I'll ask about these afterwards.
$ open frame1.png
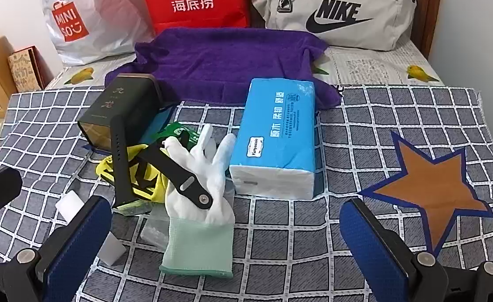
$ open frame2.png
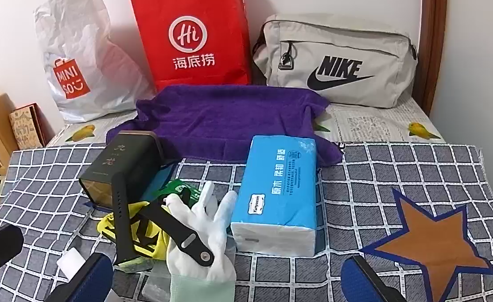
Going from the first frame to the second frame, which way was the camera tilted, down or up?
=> up
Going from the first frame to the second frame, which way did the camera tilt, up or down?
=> up
